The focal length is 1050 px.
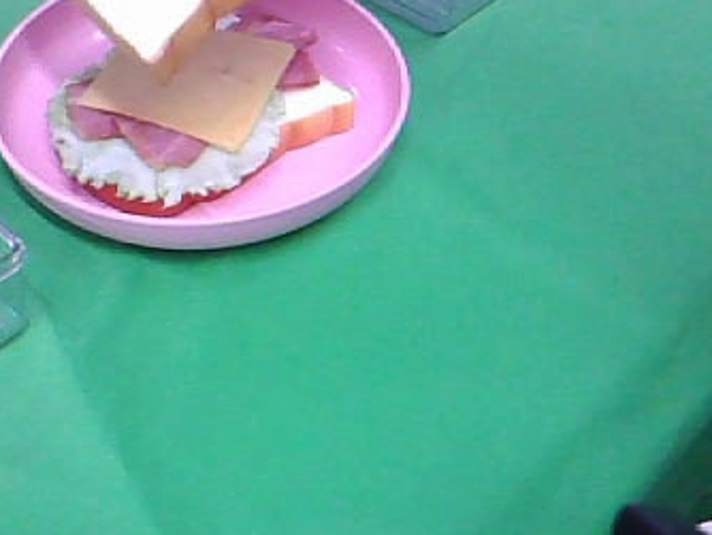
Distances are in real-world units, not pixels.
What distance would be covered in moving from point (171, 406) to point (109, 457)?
34 mm

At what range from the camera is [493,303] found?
0.479 metres

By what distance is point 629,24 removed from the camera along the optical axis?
62.8 centimetres

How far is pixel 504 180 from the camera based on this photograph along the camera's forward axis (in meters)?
0.534

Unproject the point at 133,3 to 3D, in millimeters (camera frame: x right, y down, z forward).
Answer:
(-91, -108, 429)

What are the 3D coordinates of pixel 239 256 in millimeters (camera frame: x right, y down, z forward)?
(-54, -5, 487)

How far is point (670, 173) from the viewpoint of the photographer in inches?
21.43

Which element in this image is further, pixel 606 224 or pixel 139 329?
pixel 606 224

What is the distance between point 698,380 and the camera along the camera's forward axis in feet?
1.527

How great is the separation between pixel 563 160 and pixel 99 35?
0.258 metres

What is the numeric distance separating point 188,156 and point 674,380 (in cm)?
23.7

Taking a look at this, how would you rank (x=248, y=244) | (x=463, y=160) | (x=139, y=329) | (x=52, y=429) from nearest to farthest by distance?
(x=52, y=429), (x=139, y=329), (x=248, y=244), (x=463, y=160)

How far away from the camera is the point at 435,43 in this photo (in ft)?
1.995

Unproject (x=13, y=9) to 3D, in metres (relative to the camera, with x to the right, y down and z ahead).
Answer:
(-0.201, -0.151, 0.612)

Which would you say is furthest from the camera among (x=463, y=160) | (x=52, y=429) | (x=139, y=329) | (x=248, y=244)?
(x=463, y=160)

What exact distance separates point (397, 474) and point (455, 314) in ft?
0.289

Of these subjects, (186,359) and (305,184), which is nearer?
(186,359)

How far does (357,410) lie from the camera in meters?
0.434

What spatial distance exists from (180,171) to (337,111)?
0.093 meters

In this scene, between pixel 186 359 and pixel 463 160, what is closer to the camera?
pixel 186 359

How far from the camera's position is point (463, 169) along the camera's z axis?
1.762ft

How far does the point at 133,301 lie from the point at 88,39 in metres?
0.181

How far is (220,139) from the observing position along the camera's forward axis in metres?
0.495
